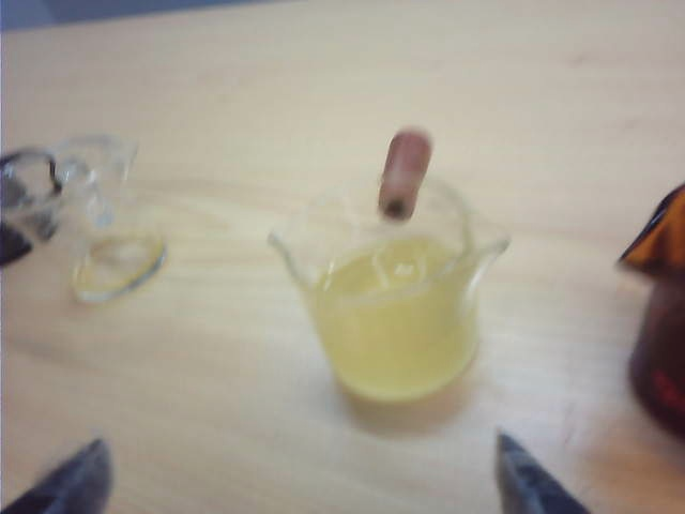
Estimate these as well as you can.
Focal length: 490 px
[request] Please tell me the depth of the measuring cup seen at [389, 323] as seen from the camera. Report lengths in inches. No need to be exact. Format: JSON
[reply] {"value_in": 6}
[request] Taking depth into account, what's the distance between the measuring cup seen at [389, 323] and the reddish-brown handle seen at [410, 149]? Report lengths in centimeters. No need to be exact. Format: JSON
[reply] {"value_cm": 8}
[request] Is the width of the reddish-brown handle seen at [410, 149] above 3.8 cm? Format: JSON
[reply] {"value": false}
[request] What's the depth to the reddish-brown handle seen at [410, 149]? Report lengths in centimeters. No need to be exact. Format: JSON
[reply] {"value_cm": 20}
